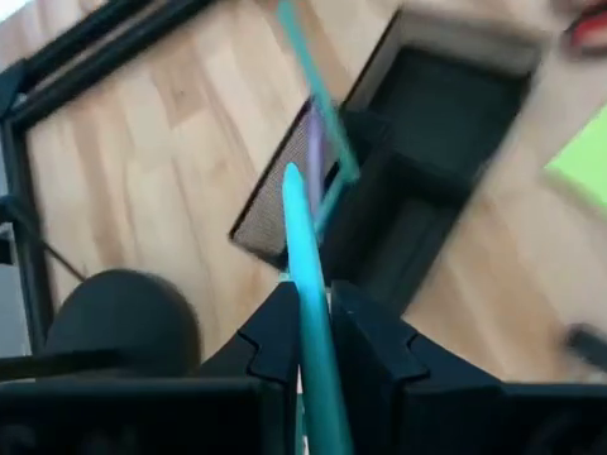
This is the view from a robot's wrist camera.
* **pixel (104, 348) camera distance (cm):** 33.8
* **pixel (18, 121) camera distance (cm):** 45.4
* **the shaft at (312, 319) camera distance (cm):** 9.3
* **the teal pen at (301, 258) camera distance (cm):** 11.8
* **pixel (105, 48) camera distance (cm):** 43.9
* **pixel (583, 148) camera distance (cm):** 29.0
